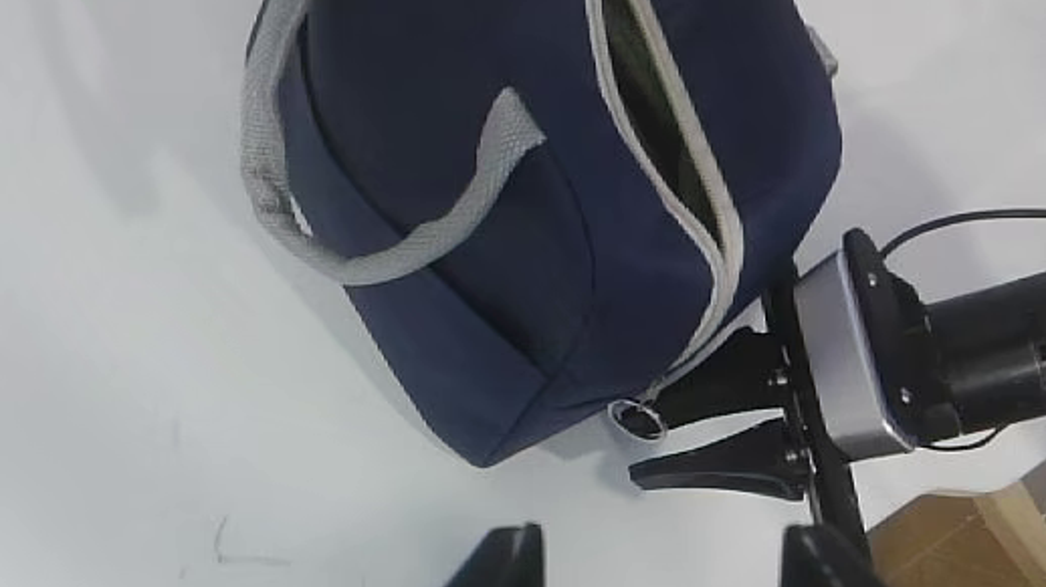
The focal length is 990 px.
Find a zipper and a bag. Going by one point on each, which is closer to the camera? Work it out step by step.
Zipper: pixel (711, 222), depth ≈ 33.3 cm
Bag: pixel (540, 105), depth ≈ 29.1 cm
Compare the depths: 29.1 < 33.3
Closer: bag
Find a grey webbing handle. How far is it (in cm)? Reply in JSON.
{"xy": [509, 136], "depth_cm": 29.2}
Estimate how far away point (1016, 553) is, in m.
1.563
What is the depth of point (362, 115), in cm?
34.2
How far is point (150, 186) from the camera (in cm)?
46.1
